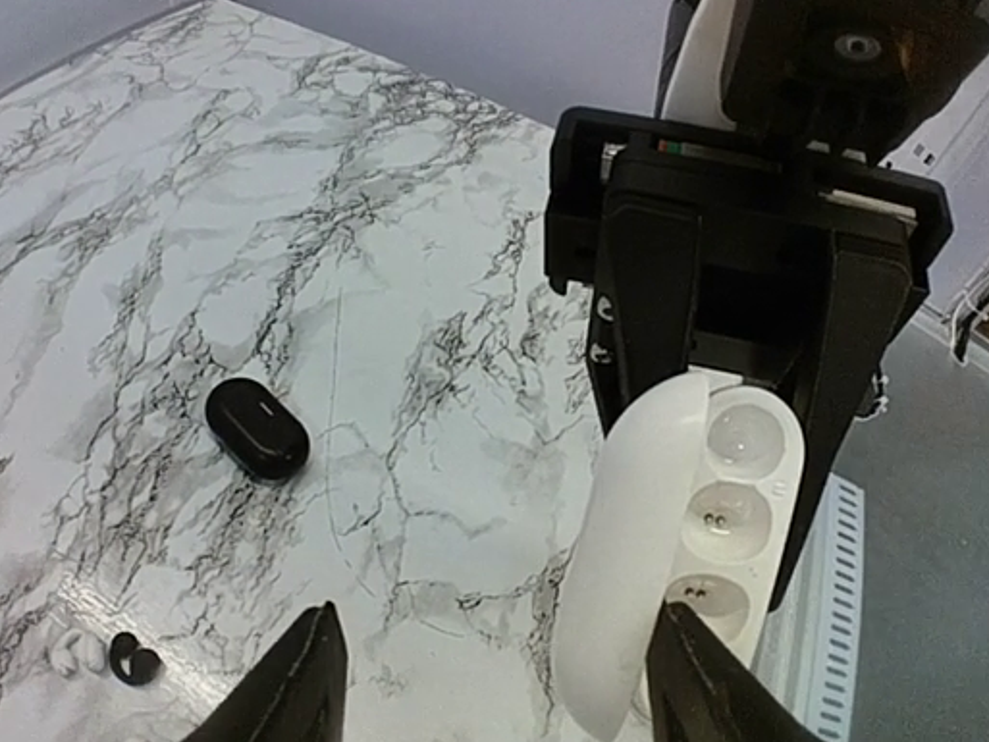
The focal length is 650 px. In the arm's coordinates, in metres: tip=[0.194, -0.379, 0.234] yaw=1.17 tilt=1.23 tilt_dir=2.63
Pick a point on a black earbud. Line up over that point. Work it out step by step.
Black earbud: at (137, 663)
Where the gripper would land: below the image
Gap right in the image ≈ -0.106 m
Gap up in the image ≈ 0.022 m
Image right, in the arm's axes = (cos(yaw), sin(yaw)) = (cos(1.17), sin(1.17)) = (0.390, 0.921)
Image up, in the arm's axes = (-sin(yaw), cos(yaw)) = (-0.921, 0.390)
Move = gap right * image right + gap up * image up = -0.106 * (0.390, 0.921) + 0.022 * (-0.921, 0.390) = (-0.062, -0.089) m
Goal = tip + move = (0.194, -0.379) + (-0.062, -0.089) = (0.132, -0.468) m
Distance to move = sqrt((-0.062)^2 + (-0.089)^2) = 0.108 m
Already lined up (within 0.02 m)? 0.108 >= 0.02, so no
